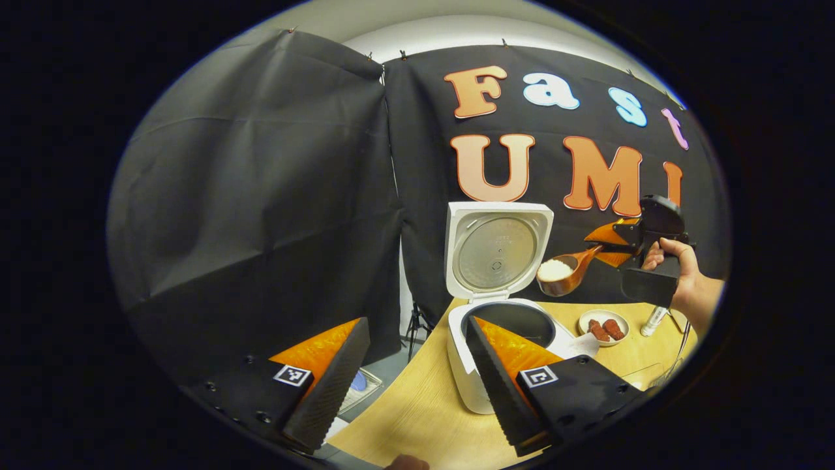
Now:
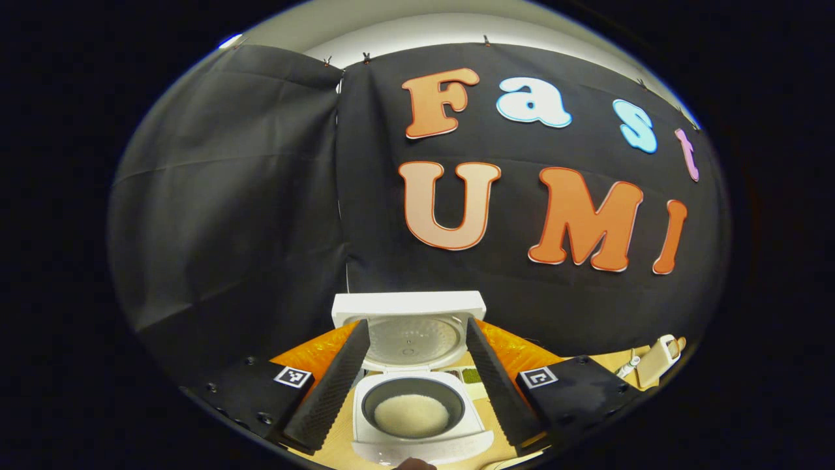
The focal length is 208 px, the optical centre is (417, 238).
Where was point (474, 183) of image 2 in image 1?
[515, 148]
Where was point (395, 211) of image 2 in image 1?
[446, 178]
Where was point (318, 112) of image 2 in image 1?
[372, 97]
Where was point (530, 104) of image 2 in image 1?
[548, 93]
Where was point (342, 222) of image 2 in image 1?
[397, 191]
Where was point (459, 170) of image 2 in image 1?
[502, 139]
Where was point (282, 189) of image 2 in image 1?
[352, 155]
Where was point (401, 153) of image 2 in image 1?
[451, 129]
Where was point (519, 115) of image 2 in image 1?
[541, 101]
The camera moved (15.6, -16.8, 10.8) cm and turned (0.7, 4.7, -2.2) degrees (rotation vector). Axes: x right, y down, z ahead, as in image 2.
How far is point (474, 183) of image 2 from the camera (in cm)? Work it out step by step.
Match in image 1: (515, 148)
Lens distortion: too large to triangulate
Depth: about 56.9 cm
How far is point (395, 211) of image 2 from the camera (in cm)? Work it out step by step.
Match in image 1: (446, 178)
Lens distortion: too large to triangulate
Depth: about 76.4 cm
